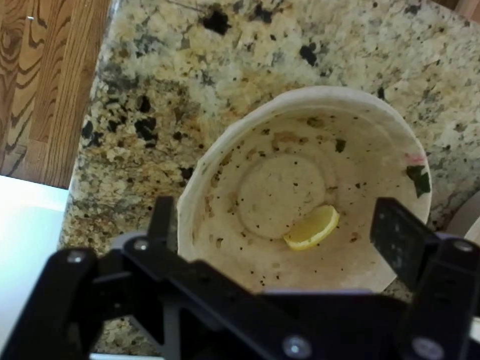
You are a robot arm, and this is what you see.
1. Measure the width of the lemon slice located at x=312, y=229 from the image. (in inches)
Around 1.0 inches
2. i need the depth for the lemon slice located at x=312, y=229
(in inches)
Around 13.1 inches
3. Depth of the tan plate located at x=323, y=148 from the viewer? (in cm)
Around 32.1 centimeters
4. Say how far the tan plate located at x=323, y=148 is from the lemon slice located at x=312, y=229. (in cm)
Around 7.4 centimeters
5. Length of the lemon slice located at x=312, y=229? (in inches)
Around 2.1 inches
